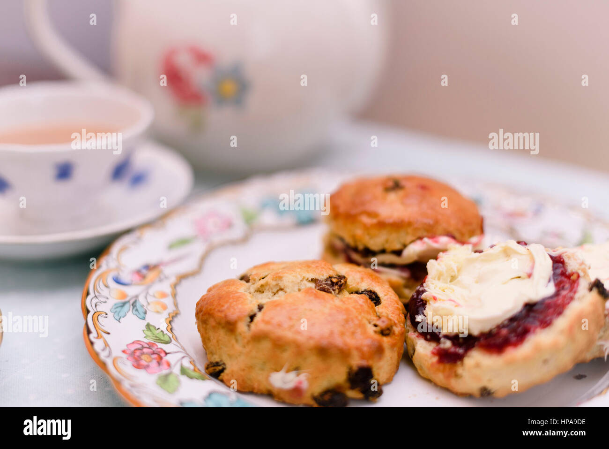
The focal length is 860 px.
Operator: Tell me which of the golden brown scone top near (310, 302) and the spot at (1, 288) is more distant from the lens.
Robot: The spot at (1, 288).
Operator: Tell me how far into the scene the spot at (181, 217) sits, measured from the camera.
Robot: 34.5 centimeters.
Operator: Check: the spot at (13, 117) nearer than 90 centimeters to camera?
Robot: Yes.
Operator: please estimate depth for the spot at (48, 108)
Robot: 36.9 centimeters.
